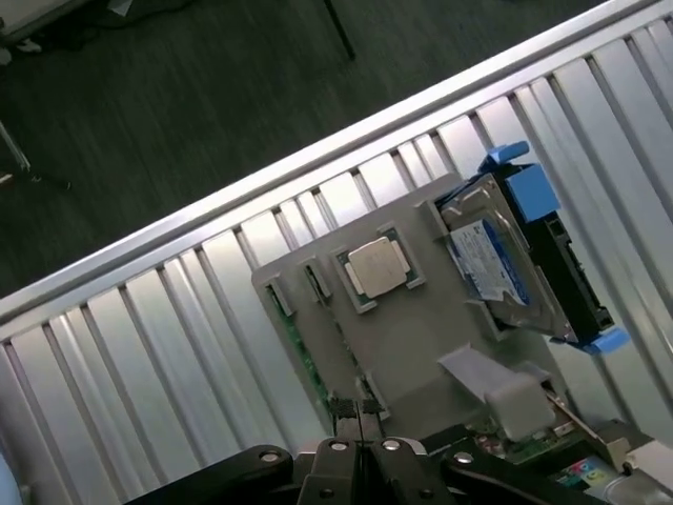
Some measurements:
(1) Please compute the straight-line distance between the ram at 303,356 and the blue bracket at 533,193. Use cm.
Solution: 21.6 centimetres
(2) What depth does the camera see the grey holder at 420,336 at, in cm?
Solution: 36.2 centimetres
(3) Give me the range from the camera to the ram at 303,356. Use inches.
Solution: 13.5 inches
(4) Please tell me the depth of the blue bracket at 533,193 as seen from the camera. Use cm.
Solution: 21.4 centimetres
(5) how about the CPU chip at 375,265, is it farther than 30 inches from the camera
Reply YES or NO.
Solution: NO
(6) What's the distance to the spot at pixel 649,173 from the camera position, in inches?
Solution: 14.7 inches
